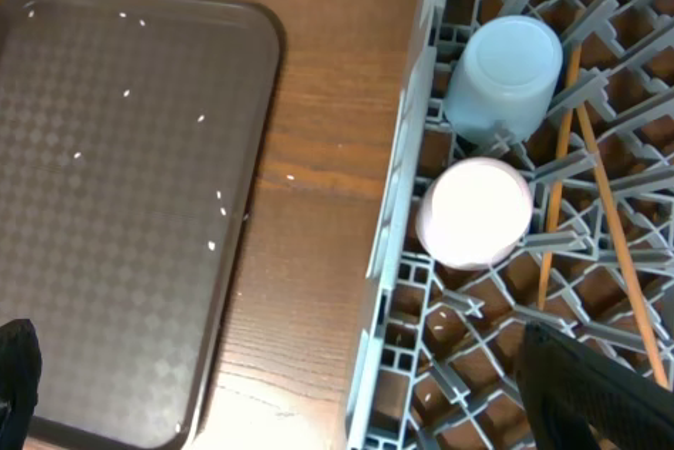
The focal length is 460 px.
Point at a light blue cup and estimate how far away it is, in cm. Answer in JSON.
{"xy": [504, 73], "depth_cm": 28.2}
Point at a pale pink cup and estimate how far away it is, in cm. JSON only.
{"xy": [477, 211], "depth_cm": 27.4}
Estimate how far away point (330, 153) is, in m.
0.400
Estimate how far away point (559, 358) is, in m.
0.076
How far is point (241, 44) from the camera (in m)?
0.423
